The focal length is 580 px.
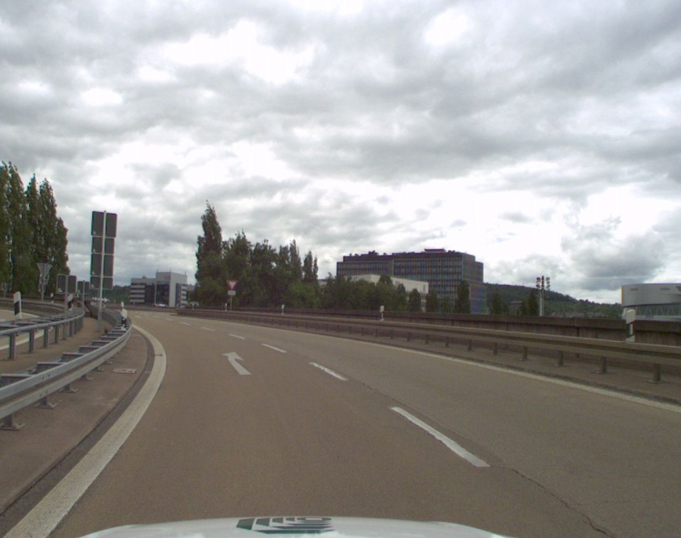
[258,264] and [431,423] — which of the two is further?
[258,264]

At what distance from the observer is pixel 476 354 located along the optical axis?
15840 millimetres

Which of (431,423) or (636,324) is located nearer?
(431,423)

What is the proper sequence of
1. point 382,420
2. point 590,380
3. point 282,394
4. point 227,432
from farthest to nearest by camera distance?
point 590,380
point 282,394
point 382,420
point 227,432

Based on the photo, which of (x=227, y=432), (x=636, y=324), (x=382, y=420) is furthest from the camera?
(x=636, y=324)

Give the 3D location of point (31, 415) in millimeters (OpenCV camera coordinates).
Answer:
(-3948, 1838, 6870)

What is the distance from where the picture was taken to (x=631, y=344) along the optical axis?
10.5 meters

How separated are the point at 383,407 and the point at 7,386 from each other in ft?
16.0

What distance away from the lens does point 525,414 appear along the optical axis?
25.6 ft

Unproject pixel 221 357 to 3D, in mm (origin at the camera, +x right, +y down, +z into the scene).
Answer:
(-3351, 2402, 15564)

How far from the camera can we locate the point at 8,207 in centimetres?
7023

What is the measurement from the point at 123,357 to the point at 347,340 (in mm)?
9650

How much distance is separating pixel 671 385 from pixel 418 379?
407cm

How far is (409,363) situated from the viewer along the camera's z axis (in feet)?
46.0

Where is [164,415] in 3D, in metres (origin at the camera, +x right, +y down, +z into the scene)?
(-2.48, 2.00, 7.70)

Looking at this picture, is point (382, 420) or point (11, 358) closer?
point (382, 420)

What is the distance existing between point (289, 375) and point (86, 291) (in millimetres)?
14217

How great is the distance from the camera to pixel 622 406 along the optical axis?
332 inches

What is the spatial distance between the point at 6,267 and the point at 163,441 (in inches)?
2613

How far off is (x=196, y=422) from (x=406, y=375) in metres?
5.51

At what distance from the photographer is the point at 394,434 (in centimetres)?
655

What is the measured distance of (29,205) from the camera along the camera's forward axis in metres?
75.6

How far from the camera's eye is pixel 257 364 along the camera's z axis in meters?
13.9
